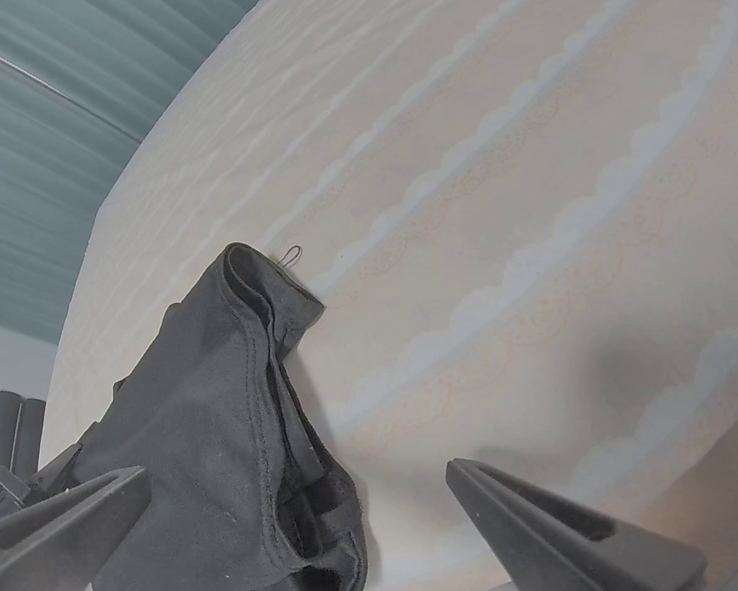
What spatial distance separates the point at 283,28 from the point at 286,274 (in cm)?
55.5

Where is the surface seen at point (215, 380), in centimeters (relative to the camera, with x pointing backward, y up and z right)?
(-17.2, -5.0, -8.8)

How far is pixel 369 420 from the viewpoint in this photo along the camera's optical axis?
14.5cm

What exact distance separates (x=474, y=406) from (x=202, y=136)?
0.556 meters

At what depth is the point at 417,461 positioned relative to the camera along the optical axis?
12.7 centimetres

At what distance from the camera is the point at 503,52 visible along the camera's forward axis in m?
0.189

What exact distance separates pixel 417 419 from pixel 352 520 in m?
0.051

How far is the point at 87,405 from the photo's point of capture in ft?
1.132

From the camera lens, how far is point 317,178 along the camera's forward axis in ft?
0.783

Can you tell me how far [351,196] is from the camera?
210 mm

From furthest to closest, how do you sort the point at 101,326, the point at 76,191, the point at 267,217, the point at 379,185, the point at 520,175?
the point at 76,191
the point at 101,326
the point at 267,217
the point at 379,185
the point at 520,175

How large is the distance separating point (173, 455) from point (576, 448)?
0.699 feet

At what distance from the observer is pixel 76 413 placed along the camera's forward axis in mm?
366

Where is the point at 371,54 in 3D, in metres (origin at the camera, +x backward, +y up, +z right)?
(-0.271, 0.225, 0.013)

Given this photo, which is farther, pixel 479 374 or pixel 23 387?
pixel 23 387

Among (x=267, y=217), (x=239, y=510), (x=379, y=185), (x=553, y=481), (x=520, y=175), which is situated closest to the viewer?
(x=553, y=481)

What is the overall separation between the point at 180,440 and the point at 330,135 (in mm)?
253

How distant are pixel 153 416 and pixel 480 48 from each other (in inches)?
14.02

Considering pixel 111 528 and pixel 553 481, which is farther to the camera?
pixel 553 481

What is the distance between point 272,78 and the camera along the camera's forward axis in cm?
38.9

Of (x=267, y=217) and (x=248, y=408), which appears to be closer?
(x=248, y=408)

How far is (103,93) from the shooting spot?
1009mm

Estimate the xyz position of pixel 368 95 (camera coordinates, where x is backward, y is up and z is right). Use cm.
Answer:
(-24.7, 16.2, 0.5)
